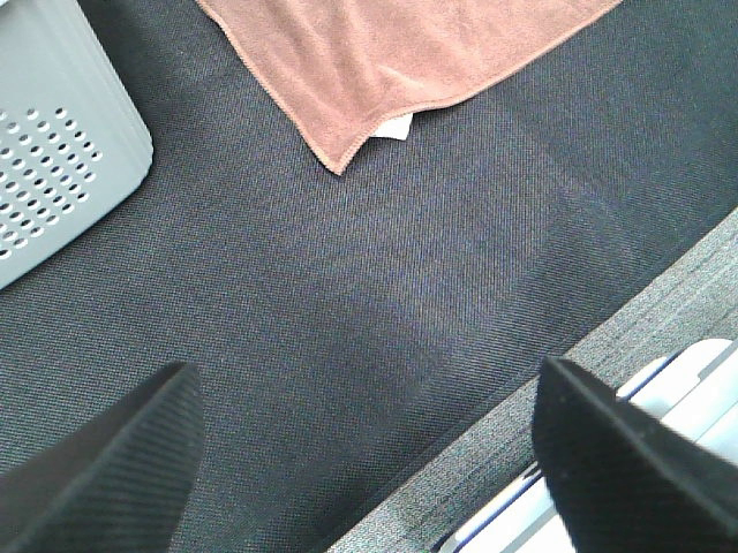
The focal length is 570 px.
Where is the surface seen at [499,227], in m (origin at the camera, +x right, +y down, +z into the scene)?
(0.084, -0.015, 0.362)

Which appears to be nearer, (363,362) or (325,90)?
(363,362)

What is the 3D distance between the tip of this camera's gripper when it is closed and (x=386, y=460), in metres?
0.21

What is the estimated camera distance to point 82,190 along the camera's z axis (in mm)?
328

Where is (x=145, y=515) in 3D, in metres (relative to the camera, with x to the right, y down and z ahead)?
(-0.036, 0.043, 0.093)

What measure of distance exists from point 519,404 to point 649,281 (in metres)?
0.11

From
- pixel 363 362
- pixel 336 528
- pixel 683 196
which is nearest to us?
pixel 336 528

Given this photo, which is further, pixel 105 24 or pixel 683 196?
pixel 105 24

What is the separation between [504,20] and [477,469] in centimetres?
31.4

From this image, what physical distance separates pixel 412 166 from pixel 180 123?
161 mm

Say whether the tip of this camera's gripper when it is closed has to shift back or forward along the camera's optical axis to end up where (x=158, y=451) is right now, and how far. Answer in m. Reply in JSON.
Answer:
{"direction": "back", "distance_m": 0.024}

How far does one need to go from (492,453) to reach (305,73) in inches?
10.94

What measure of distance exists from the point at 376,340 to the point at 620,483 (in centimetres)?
25.1

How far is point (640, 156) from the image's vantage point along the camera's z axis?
38.1cm

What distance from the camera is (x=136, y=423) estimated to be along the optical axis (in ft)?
0.29

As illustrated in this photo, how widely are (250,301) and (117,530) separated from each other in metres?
0.26

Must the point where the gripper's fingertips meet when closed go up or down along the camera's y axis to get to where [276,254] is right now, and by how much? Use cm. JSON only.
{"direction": "up", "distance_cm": 3.0}

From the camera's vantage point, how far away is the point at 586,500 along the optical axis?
0.10m

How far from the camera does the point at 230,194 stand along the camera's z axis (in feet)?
1.22

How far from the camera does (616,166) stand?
1.242ft

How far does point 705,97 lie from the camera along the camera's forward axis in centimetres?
39.9

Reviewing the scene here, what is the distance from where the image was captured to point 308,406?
321 mm

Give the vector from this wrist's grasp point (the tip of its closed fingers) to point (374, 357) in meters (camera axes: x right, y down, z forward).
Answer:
(0.004, 0.030, 0.210)

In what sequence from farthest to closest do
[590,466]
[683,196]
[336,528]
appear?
[683,196], [336,528], [590,466]

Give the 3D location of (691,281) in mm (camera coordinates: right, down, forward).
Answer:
(199, 19, 352)

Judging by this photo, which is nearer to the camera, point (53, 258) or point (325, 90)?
point (53, 258)

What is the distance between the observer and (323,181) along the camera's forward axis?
37.5cm
